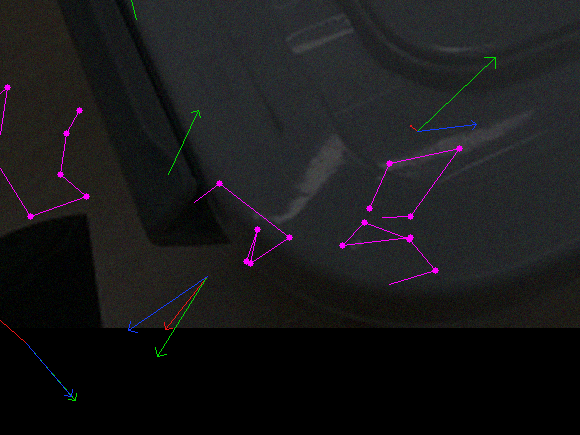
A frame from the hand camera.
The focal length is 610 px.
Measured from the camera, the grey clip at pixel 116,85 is 12.4cm away.
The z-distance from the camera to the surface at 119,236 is 24.6cm.
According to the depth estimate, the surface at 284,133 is 10.9cm from the camera.
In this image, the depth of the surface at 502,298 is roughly 10.5cm.
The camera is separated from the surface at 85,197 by 25.7cm.
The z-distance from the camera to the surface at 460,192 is 10.0cm.
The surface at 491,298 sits 10.4cm from the camera.
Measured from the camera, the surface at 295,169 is 10.3cm away.
